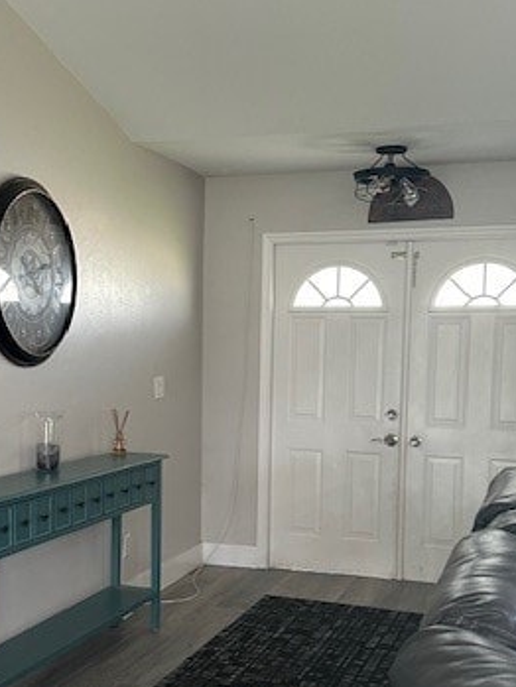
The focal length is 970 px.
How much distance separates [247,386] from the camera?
5.92 metres

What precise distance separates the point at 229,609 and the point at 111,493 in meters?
1.22

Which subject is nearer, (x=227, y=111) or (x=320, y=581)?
(x=227, y=111)

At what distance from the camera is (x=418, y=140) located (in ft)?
16.0

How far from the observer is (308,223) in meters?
5.75

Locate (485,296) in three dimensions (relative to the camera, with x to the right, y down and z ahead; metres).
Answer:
(1.26, -0.25, 5.47)

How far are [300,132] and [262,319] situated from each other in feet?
4.88

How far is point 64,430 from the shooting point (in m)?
4.25

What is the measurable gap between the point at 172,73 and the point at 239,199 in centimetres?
166

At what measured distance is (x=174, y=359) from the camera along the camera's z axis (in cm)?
552

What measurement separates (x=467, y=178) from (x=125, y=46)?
217 cm

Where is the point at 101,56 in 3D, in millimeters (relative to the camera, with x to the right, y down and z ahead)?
(-659, -1199, 4184)

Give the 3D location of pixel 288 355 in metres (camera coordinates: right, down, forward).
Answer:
(0.18, 0.08, 5.85)

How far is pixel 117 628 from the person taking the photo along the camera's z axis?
4541mm

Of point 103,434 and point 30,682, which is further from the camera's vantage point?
point 103,434

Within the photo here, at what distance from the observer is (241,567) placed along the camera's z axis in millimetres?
5862

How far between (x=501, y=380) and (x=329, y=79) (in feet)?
6.76

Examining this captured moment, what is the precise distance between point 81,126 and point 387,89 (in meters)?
1.35

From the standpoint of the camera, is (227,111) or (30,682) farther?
(227,111)

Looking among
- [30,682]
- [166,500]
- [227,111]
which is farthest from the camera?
[166,500]

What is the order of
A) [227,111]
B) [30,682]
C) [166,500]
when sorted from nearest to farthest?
1. [30,682]
2. [227,111]
3. [166,500]

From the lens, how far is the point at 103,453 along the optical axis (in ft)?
15.1

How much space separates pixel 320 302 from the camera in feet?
19.0
